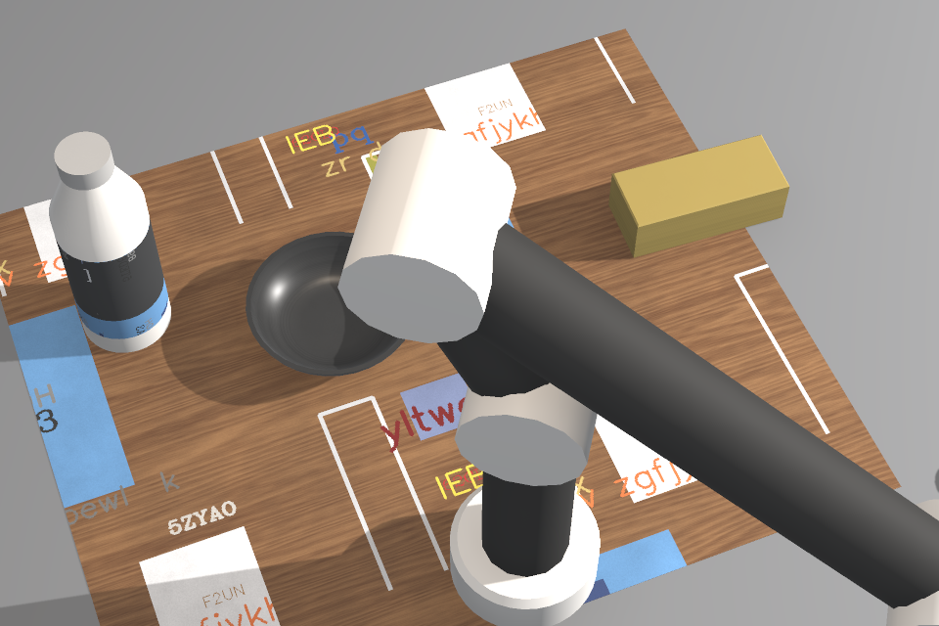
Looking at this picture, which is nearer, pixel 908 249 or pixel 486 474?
pixel 486 474

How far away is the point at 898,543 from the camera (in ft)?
2.717

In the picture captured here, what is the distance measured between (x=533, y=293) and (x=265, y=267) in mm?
359

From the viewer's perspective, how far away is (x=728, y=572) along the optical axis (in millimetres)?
997

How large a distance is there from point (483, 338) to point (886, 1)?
23.24 inches

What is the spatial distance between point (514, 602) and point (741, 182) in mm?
316

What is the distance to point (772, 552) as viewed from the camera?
1004 millimetres

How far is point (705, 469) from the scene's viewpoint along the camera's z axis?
2.631 feet

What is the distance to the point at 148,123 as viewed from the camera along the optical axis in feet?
3.859

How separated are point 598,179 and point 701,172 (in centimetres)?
7.3

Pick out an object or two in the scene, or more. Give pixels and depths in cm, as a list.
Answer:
- bowl (312, 310): 108.9 cm
- block (697, 196): 110.2 cm

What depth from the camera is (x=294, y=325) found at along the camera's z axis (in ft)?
3.552

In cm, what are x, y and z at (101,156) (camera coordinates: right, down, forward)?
(-19.7, -8.3, 96.1)

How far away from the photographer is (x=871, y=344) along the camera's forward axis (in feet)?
3.548

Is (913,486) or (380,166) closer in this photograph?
(380,166)

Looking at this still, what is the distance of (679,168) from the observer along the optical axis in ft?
3.654

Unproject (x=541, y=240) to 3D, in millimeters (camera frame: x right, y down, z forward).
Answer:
(45, -45, 1124)

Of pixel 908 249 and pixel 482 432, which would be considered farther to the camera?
pixel 908 249
